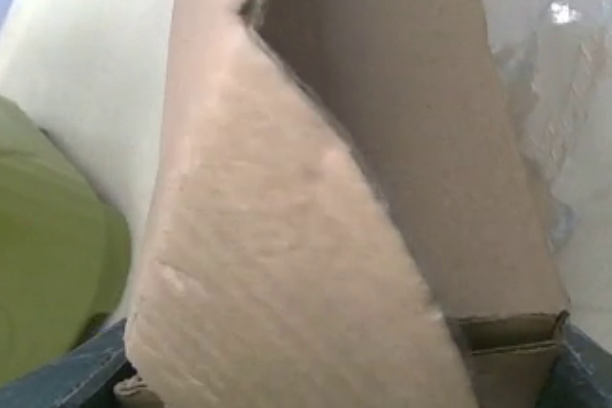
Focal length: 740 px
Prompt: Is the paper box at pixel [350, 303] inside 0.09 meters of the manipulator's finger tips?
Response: yep

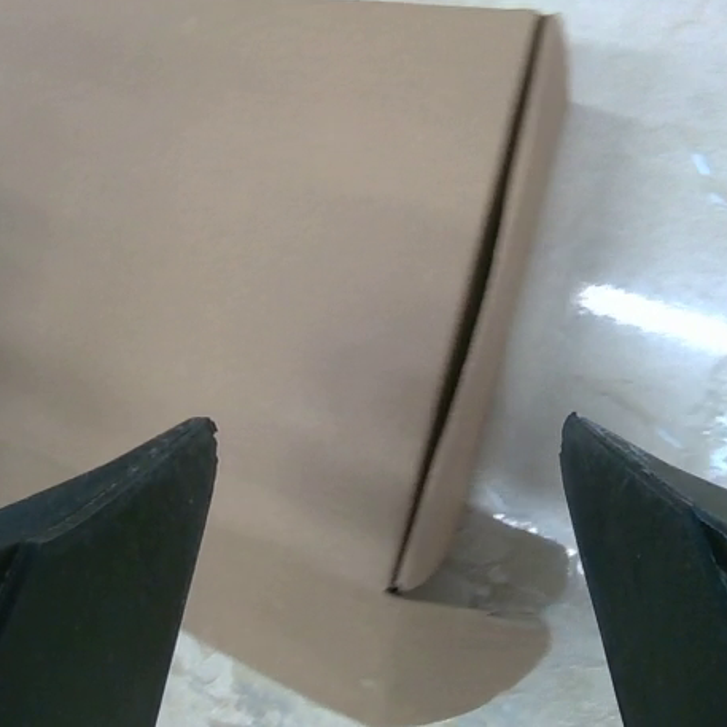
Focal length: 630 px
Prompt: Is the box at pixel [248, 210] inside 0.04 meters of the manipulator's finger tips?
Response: nope

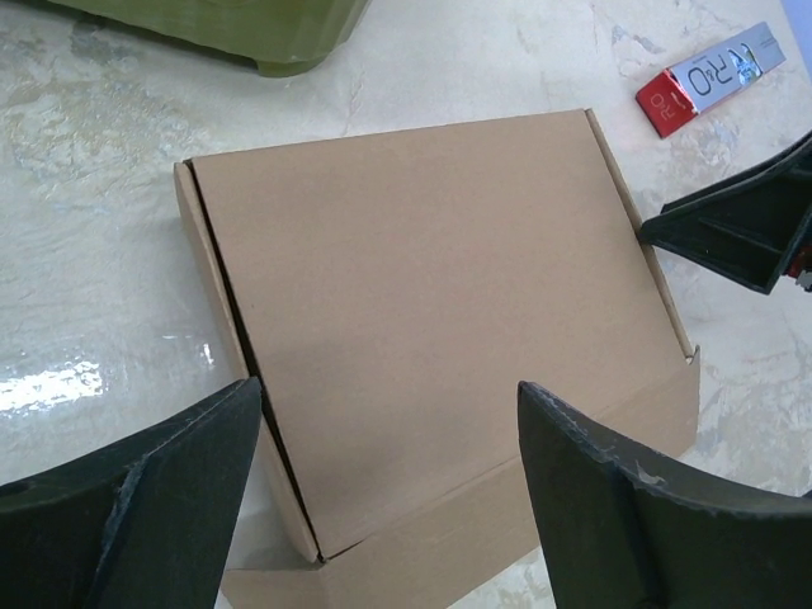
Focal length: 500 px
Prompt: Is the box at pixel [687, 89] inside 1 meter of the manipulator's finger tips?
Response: yep

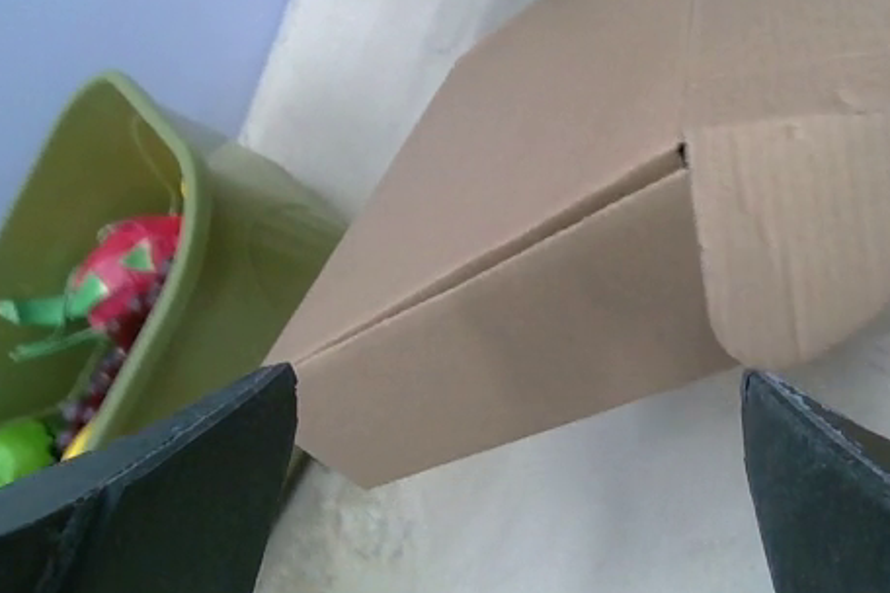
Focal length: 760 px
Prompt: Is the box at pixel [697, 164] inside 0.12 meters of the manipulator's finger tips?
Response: yep

